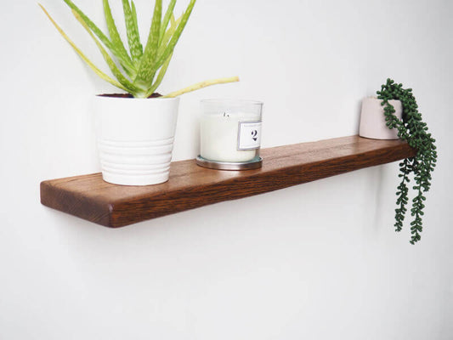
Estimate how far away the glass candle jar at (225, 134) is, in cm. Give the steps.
Edges: (229, 99), (229, 170)
Real size ≈ 9.8 cm
Size in the image = 170 - 99 = 71 px
Focal length ≈ 470 px
Distance = focal length × real size / size in the image = 470 × 9.8 / 71 = 64.9 cm
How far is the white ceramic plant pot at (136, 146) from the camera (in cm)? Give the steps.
Edges: (135, 98), (135, 186)
Real size ≈ 9.7 cm
Size in the image = 186 - 98 = 88 px
Distance = focal length × real size / size in the image = 470 × 9.7 / 88 = 51.8 cm
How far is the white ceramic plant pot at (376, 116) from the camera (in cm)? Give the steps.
Edges: (359, 117), (402, 117)
Real size ≈ 8.9 cm
Size in the image = 402 - 359 = 43 px
Distance = focal length × real size / size in the image = 470 × 8.9 / 43 = 97.3 cm
